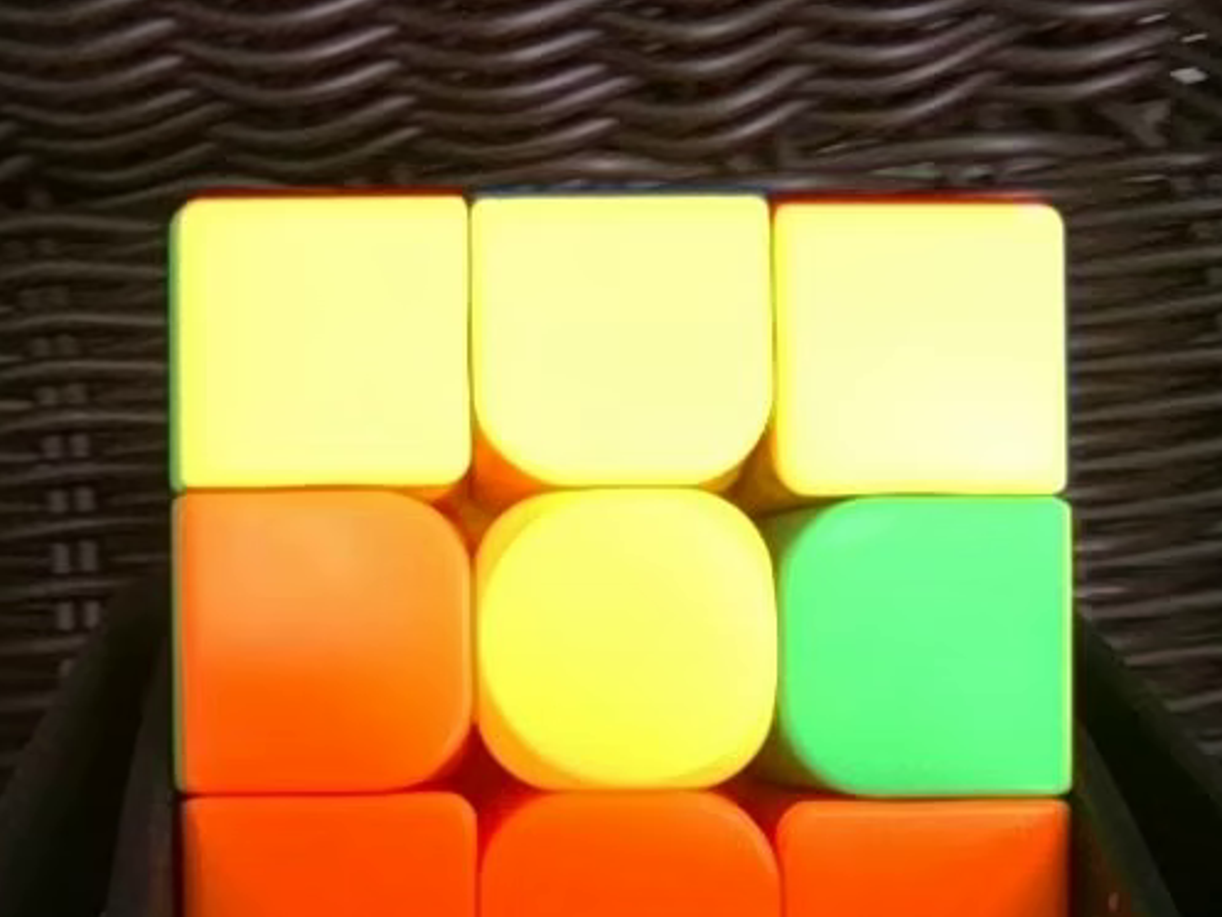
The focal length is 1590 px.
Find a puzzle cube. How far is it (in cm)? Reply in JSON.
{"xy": [620, 279], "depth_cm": 10.8}
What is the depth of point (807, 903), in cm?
10.6
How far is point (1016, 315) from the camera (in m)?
0.11
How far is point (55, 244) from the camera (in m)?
0.18
